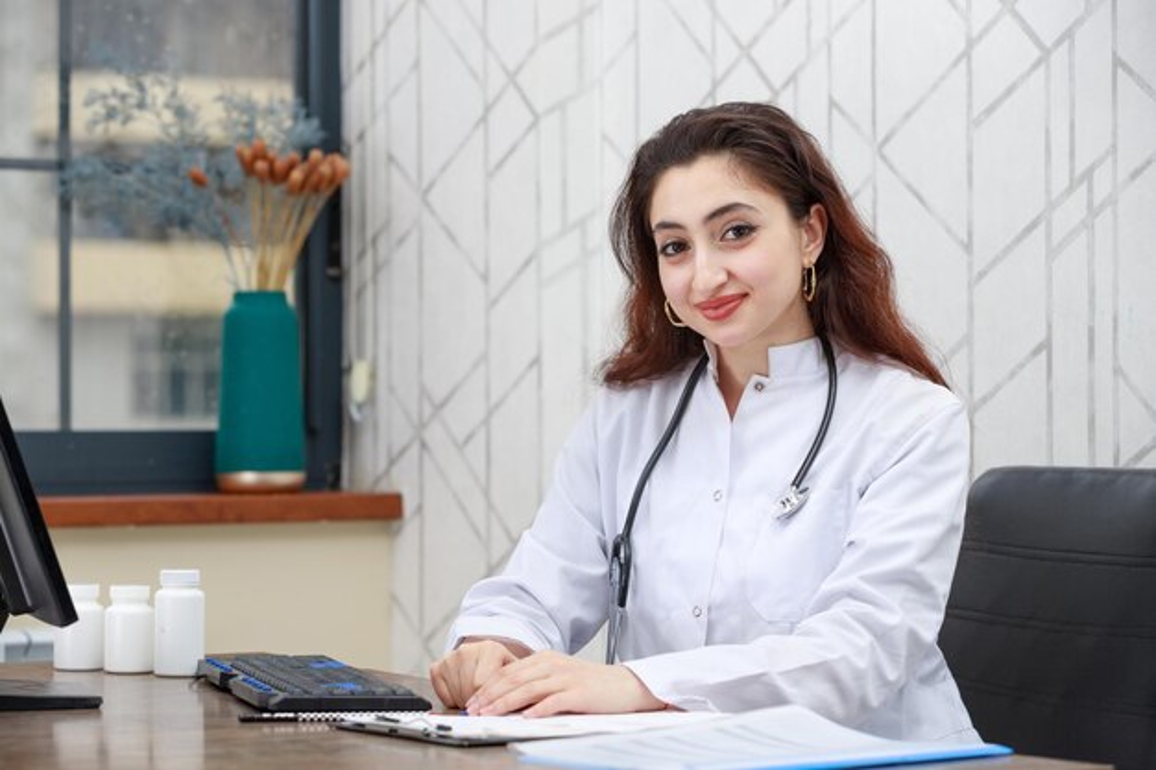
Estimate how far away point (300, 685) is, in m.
2.336
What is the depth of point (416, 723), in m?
2.122
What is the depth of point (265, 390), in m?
3.851
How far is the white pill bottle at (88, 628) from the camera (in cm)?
266.0
